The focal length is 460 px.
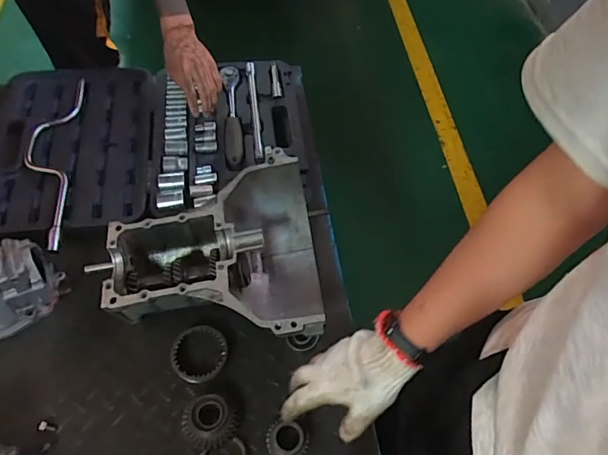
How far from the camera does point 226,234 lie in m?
0.666

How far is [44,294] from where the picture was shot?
2.247 ft

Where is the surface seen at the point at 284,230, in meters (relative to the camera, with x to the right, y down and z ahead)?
(-0.033, 0.005, 0.778)

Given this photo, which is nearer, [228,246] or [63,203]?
[228,246]

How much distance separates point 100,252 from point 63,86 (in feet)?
1.441

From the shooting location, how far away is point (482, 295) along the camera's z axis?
17.89 inches

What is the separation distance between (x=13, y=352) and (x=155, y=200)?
31.0 centimetres

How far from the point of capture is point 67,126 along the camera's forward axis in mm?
878

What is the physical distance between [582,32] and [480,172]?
1618 millimetres

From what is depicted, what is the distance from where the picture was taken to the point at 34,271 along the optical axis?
0.662 m

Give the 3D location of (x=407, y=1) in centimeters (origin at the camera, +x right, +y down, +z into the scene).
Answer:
(55.0, -120.4, 244.5)

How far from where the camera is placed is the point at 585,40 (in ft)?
0.924

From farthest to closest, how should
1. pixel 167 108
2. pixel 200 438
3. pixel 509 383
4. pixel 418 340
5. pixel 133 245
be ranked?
1. pixel 167 108
2. pixel 133 245
3. pixel 200 438
4. pixel 418 340
5. pixel 509 383

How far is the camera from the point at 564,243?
0.402 meters

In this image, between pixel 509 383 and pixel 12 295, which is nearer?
pixel 509 383

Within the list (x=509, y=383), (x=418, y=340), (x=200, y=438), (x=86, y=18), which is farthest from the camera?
(x=86, y=18)

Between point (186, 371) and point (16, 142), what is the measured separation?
0.536 metres

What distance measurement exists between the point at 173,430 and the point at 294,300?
9.75 inches

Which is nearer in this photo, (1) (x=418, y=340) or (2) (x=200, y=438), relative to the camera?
(1) (x=418, y=340)

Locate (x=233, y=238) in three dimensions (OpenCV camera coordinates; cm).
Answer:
(-10.1, 1.5, 66.4)

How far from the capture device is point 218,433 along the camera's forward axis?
61.2cm

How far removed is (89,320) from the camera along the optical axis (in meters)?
0.721

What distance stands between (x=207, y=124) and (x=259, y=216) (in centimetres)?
25.2
